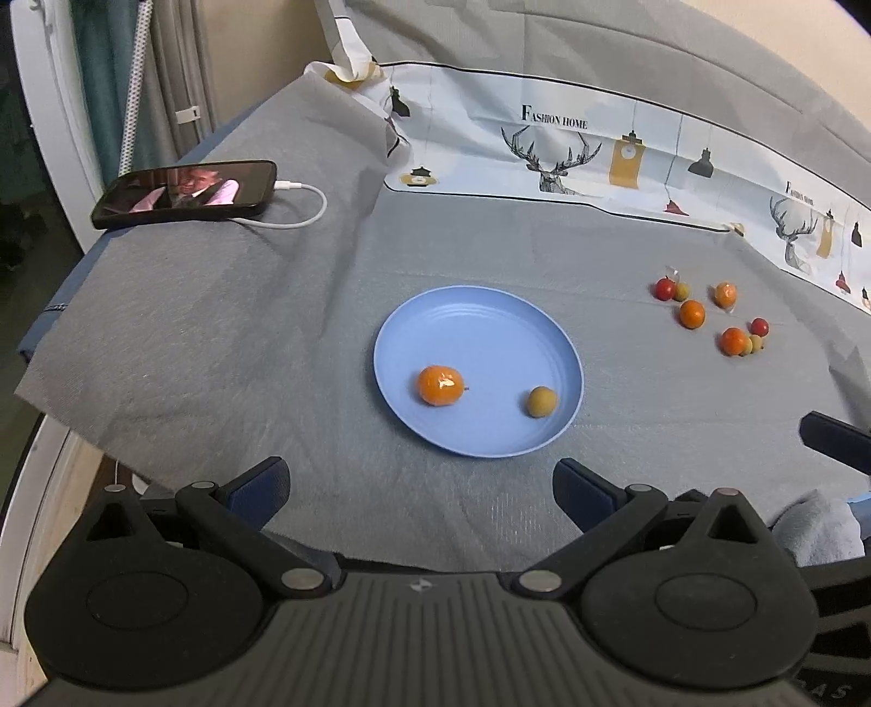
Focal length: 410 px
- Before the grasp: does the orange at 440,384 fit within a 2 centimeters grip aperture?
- no
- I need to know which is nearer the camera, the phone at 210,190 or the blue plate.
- The phone, by the look of it.
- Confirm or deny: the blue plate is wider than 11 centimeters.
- yes
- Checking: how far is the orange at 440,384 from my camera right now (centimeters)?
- It's roughly 34.3 centimeters from the lens.
